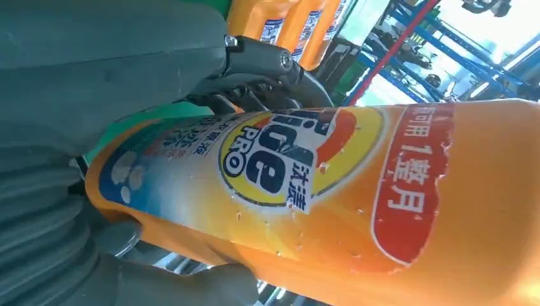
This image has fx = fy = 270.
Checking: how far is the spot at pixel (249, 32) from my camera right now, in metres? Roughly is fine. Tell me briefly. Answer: The depth is 0.32 m.
